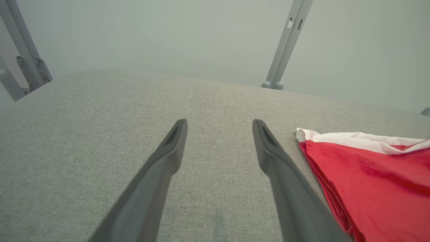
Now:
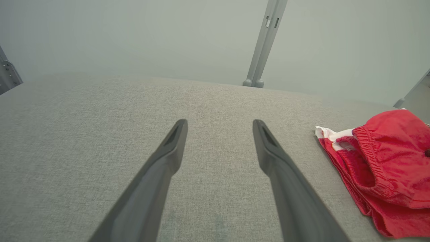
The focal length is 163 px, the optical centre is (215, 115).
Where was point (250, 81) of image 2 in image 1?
[269, 83]
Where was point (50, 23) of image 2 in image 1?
[79, 23]
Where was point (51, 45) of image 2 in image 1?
[79, 44]
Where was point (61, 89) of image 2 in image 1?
[94, 85]
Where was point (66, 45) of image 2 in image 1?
[93, 44]
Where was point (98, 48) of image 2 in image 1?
[123, 48]
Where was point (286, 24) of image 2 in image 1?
[310, 26]
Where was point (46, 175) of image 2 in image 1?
[86, 167]
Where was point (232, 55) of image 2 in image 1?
[252, 56]
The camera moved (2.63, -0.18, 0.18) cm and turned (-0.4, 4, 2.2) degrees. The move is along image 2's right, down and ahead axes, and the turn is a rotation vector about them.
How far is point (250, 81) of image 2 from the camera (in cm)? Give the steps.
Match in image 1: (269, 83)
Lens distortion: small
Without the rotation = (269, 83) rotated by (0.4, -4, -2.2) degrees = (255, 81)
Disparity in x = 255 - 250 = 5 px, too small to triangulate
Estimated depth ≈ 72.9 cm
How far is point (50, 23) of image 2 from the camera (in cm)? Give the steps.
Match in image 1: (79, 23)
Lens distortion: too large to triangulate
Estimated depth ≈ 51.4 cm
